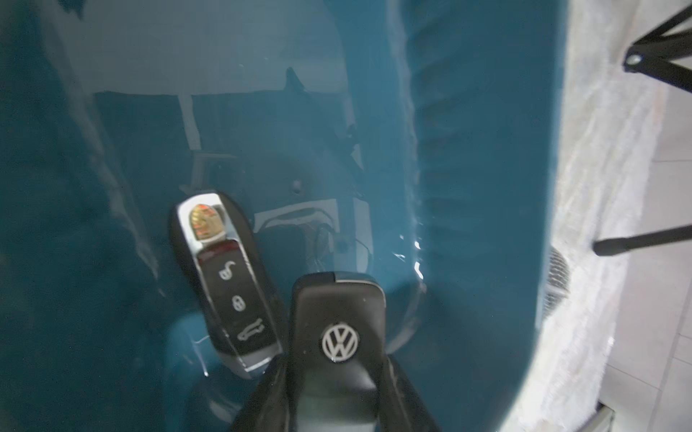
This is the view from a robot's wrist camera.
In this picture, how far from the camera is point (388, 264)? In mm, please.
approximately 139 millimetres
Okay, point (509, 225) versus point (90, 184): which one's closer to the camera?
point (90, 184)
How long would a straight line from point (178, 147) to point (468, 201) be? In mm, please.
approximately 124 millimetres
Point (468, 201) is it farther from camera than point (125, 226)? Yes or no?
yes
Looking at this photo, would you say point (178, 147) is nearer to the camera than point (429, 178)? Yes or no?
yes
